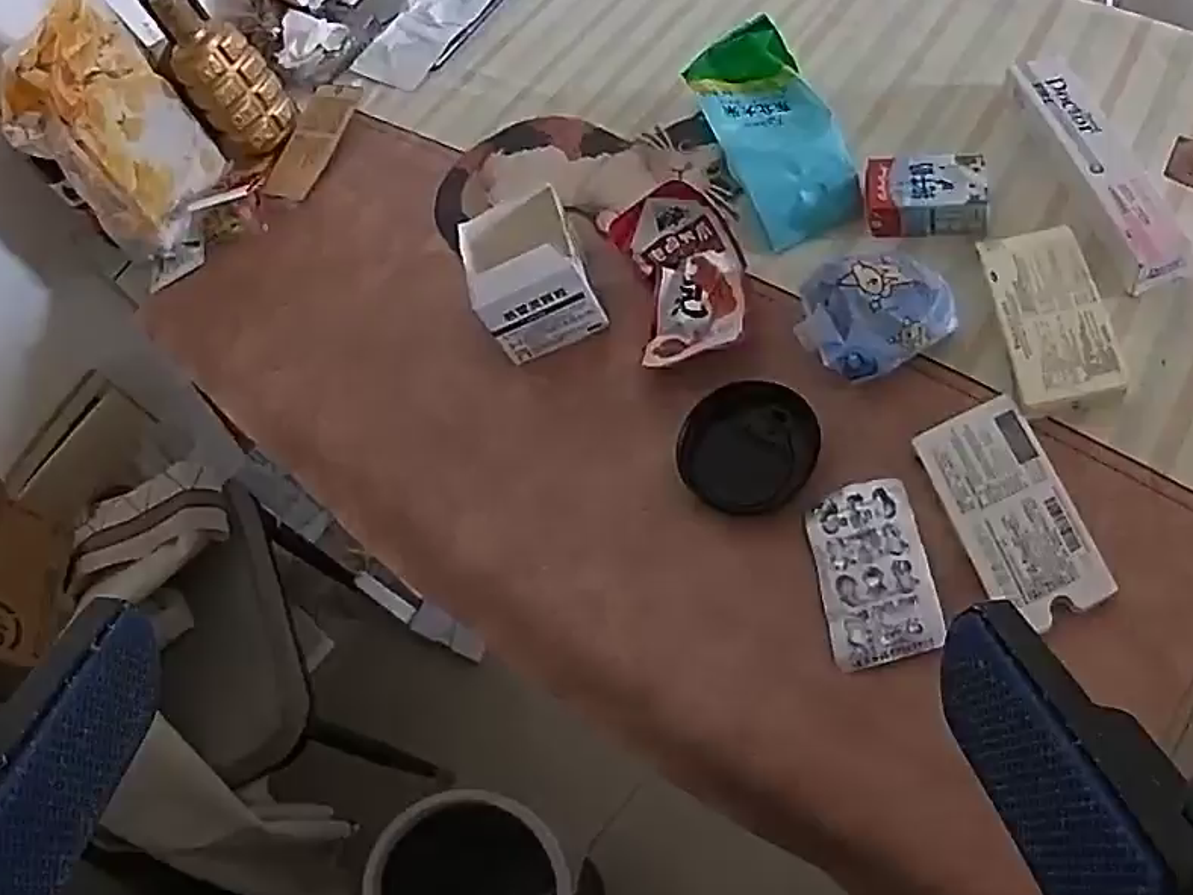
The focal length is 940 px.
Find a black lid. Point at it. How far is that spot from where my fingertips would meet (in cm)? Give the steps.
Where the fingertips would meet: pixel (556, 592), depth: about 12.9 cm
Black lid: pixel (748, 447), depth: about 57.3 cm
Ahead = object depth - fingertip depth = 57.3 - 12.9 = 44.4 cm
Right of the fingertips: about 12.3 cm
Down from the fingertips: about 3.4 cm
Total distance = sqrt(ahead^2 + right^2 + down^2) = sqrt(44.4^2 + 12.3^2 + 3.4^2) = 46.2 cm
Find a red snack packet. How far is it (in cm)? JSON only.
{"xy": [688, 280], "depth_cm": 65.4}
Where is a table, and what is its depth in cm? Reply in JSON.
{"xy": [408, 432], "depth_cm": 68.2}
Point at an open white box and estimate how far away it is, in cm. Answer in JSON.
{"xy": [529, 280], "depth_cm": 62.5}
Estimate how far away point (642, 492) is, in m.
0.587
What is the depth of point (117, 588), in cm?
92.6
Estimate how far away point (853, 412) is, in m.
0.563
